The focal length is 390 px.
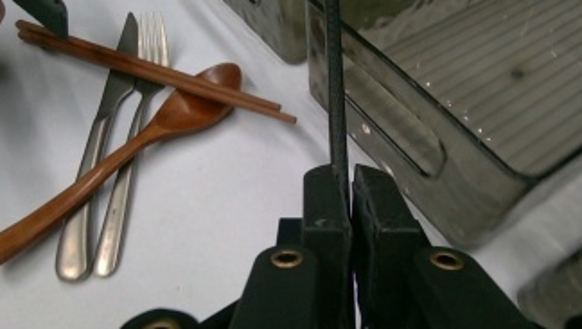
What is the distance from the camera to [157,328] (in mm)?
57

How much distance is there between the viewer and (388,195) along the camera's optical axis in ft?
0.278

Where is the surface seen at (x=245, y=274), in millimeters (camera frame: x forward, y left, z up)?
(203, 23, -57)

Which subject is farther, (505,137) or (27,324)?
(505,137)

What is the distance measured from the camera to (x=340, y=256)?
0.073 m

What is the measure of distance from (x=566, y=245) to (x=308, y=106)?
0.168 metres

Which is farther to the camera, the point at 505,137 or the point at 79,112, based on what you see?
the point at 79,112

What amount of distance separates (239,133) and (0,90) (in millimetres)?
189

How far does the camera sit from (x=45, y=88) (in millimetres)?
293

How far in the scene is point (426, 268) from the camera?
6.5cm

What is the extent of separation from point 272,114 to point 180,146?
2.52 inches

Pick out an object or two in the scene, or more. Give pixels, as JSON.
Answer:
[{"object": "black chopstick", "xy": [335, 87]}]

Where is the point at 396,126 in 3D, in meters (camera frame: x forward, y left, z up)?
(0.193, -0.052, 0.019)

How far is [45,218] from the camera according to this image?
215 millimetres

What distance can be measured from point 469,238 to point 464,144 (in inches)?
2.32

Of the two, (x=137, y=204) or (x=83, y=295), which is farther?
(x=137, y=204)

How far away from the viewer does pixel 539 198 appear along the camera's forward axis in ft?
0.614

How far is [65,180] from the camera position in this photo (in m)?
0.245
